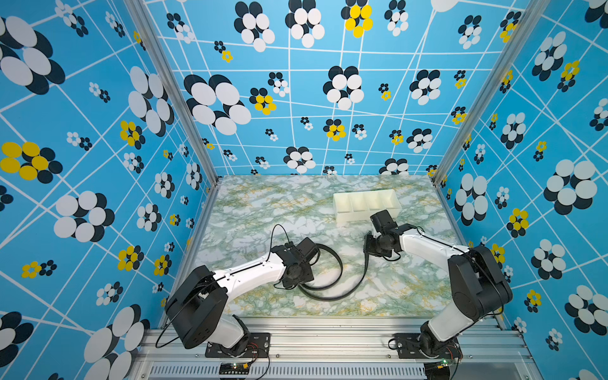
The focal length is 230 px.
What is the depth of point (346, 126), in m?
1.031
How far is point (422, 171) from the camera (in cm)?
122.5
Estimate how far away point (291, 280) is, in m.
0.720
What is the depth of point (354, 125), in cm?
103.8
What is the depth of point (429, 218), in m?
1.074
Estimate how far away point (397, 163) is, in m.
1.198
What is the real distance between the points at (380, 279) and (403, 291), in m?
0.087
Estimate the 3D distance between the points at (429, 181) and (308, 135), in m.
0.687
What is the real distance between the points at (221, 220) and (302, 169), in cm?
47.5
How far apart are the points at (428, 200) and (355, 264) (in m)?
0.514
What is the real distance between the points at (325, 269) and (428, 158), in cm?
75.7
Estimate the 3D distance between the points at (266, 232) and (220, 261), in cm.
21.8
